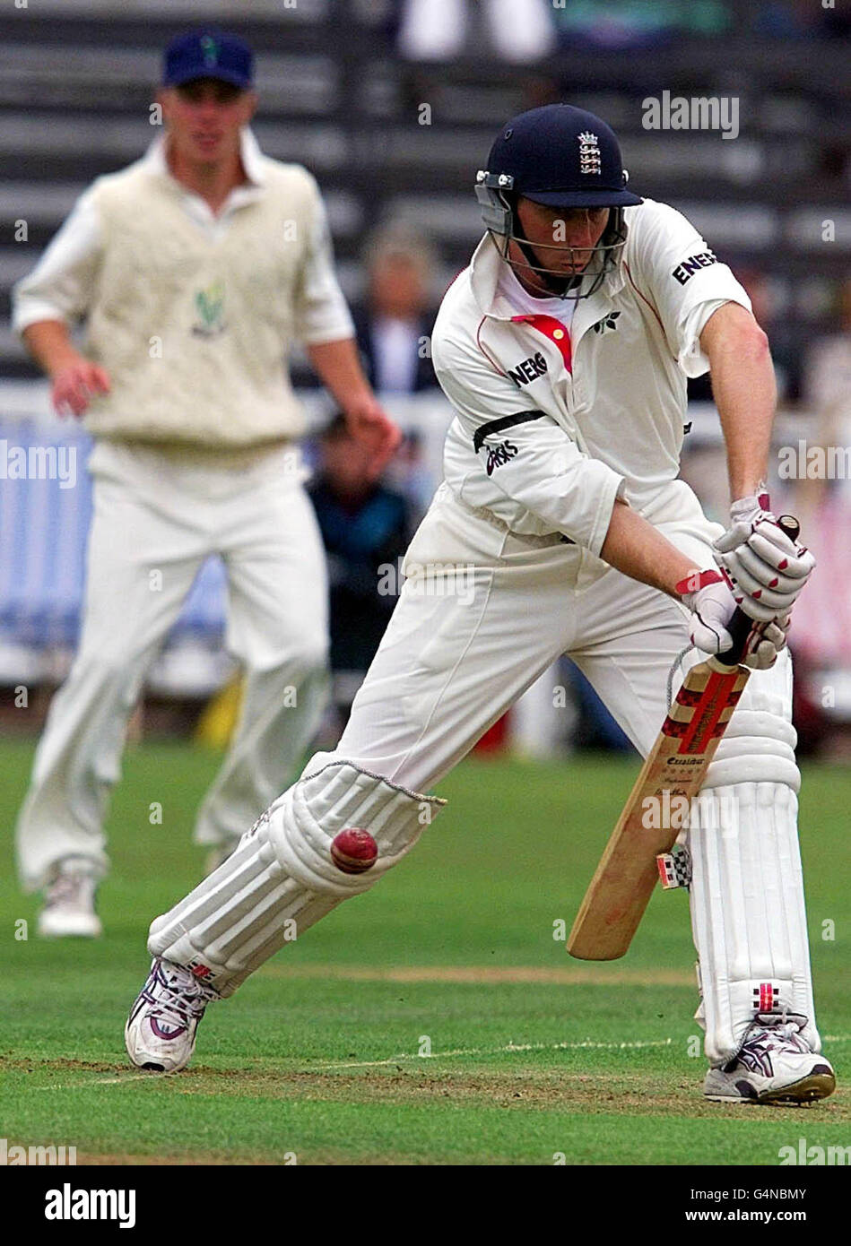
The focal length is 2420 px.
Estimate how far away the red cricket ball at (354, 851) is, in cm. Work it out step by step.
Edge pixels: (330, 851), (378, 851)
Actual size ≈ 10.0 cm
Size in the image = 378 − 330 = 48 px
Depth = focal length × actual size ÷ size in the image = 2420 × 10.0 ÷ 48 = 504.2 cm
